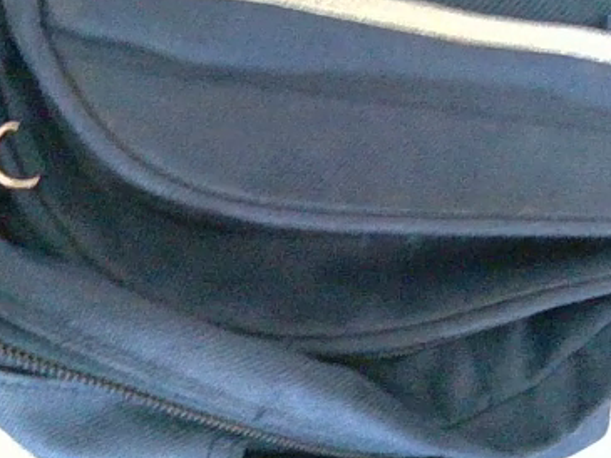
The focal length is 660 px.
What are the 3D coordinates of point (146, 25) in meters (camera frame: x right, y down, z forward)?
(-0.033, -0.042, 0.133)

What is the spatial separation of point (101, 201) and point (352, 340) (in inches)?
2.63

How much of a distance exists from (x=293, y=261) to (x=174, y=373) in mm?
41

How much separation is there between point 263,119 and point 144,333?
0.053 m

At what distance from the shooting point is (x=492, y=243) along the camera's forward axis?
0.179 metres

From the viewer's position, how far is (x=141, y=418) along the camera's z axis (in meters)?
0.141

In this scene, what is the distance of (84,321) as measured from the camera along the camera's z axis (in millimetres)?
122

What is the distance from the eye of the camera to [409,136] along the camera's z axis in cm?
16.4

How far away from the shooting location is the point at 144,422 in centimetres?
14.1

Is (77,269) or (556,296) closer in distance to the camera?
(77,269)

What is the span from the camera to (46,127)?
0.448 ft

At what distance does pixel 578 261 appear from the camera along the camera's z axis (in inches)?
7.45

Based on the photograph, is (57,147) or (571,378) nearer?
(57,147)

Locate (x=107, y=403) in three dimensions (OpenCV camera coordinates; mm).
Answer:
(-41, 36, 138)

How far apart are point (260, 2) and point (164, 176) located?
46mm

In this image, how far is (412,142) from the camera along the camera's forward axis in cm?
16.5

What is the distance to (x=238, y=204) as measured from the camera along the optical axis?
13.9cm

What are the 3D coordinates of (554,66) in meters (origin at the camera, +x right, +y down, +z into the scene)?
(0.073, -0.047, 0.188)

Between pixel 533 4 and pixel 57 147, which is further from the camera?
pixel 533 4

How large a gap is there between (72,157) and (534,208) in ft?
0.394
